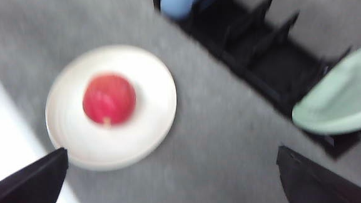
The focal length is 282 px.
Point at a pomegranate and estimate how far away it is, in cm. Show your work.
Position in the image: (108, 99)
Edge pixels: (106, 125), (113, 73)
Apparent size = √((113 - 106)² + (125 - 73)²) = 52 px
Actual size ≈ 7.4 cm
Depth = focal length · actual size / apparent size = 282 · 7.4 / 52 = 40.1 cm
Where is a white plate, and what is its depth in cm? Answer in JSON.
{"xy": [149, 121], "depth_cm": 44.4}
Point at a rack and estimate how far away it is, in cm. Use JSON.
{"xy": [261, 59], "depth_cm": 48.3}
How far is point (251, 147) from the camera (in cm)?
41.7
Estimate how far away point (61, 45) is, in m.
0.533
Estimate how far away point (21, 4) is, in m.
0.592
